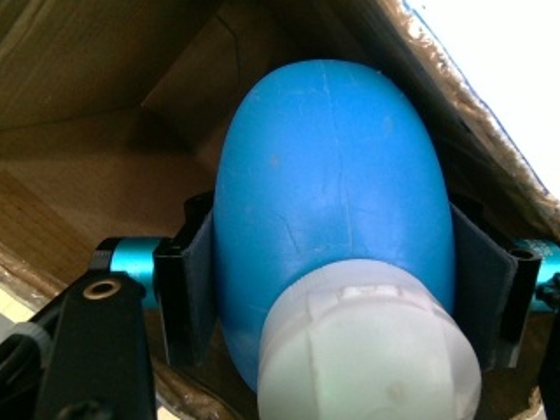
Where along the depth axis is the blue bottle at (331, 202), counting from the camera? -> Maybe 7.9 cm.
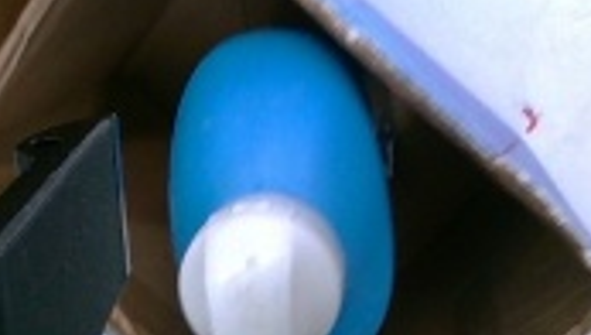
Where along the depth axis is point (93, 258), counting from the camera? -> Maybe 9.5 cm.
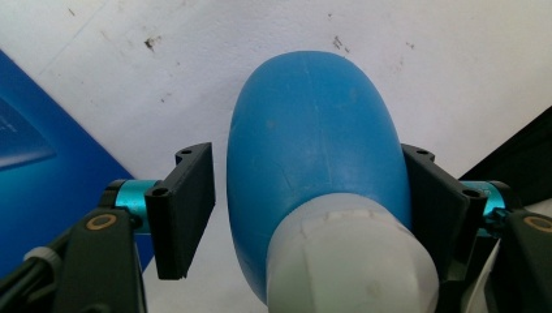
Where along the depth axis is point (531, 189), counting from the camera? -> Maybe 36.4 cm.
